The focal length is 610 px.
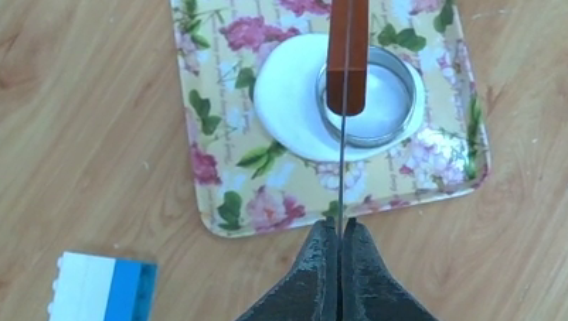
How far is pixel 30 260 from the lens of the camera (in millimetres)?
481

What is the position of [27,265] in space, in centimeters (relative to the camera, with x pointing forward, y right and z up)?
(48.0, -19.1, -7.9)

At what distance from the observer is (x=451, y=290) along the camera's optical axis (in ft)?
1.401

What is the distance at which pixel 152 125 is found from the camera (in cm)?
48.7

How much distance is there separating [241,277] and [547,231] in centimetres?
22.4

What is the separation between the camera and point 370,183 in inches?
17.64

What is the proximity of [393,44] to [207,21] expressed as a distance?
0.148 meters

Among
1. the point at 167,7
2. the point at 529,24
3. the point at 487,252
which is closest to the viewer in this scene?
the point at 487,252

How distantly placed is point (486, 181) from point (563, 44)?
12.3 cm

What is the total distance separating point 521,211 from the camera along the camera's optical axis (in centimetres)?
43.0

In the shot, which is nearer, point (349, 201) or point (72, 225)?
point (349, 201)

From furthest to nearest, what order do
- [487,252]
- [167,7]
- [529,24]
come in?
[167,7], [529,24], [487,252]

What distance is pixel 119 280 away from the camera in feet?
1.423

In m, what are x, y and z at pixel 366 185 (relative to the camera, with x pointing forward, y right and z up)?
(0.448, 0.061, -0.019)

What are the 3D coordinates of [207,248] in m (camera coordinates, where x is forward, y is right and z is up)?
(0.461, -0.055, -0.065)

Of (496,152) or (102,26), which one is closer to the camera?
(496,152)

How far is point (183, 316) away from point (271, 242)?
83 millimetres

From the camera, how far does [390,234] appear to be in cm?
44.2

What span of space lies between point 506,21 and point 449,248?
0.592 ft

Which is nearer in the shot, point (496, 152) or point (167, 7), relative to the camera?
point (496, 152)

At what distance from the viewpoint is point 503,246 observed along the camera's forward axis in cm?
42.7

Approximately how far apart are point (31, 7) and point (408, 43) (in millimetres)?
310

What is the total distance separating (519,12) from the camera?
1.504ft
